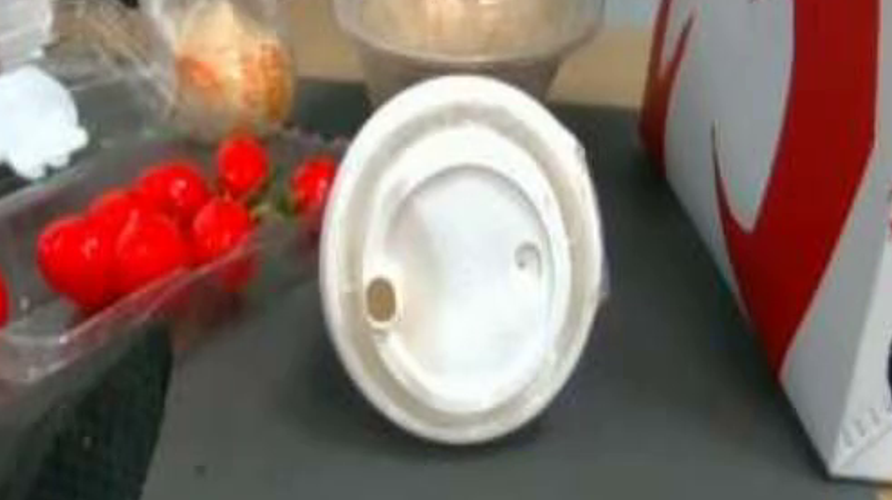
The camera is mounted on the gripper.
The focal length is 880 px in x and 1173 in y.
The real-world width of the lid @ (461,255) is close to 3.8 in.
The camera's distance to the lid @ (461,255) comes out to 11.4 in.
